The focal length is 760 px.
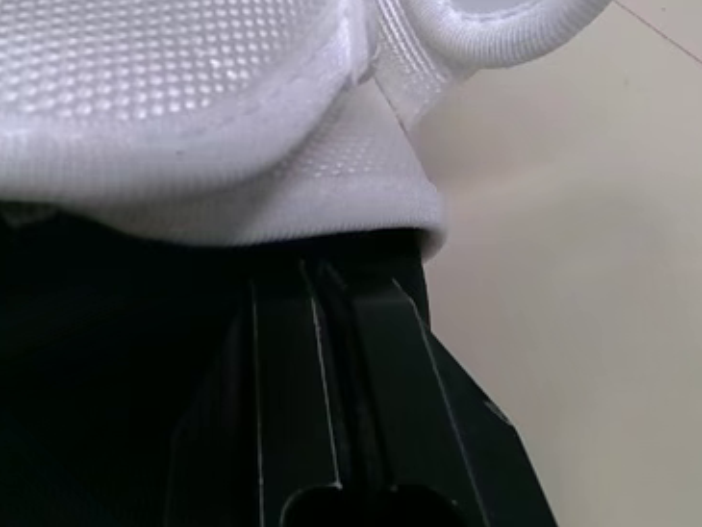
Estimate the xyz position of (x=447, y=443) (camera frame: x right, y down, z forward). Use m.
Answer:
(0.008, 0.015, 0.063)

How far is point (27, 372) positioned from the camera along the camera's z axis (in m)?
0.082

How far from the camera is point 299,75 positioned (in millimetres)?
74

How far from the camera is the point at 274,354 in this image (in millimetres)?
68

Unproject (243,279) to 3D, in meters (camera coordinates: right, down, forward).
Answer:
(-0.013, 0.002, 0.087)

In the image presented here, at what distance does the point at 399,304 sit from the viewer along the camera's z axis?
74mm

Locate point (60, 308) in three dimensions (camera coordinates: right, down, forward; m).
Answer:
(-0.034, 0.005, 0.084)

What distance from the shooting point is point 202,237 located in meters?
0.076

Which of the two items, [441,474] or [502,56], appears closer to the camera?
[441,474]

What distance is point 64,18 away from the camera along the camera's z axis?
64mm

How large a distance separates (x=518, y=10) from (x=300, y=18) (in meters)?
0.027

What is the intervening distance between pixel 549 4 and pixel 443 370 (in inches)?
1.74

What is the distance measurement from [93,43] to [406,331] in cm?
3.9

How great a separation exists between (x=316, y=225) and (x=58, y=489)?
0.136 ft

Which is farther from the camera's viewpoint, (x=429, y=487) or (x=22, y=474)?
(x=22, y=474)

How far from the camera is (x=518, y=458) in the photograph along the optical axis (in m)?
0.066

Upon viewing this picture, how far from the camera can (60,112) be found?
0.058m

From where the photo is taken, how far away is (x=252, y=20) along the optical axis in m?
0.074

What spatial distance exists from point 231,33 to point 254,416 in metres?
0.036

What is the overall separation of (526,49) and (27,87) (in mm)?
58
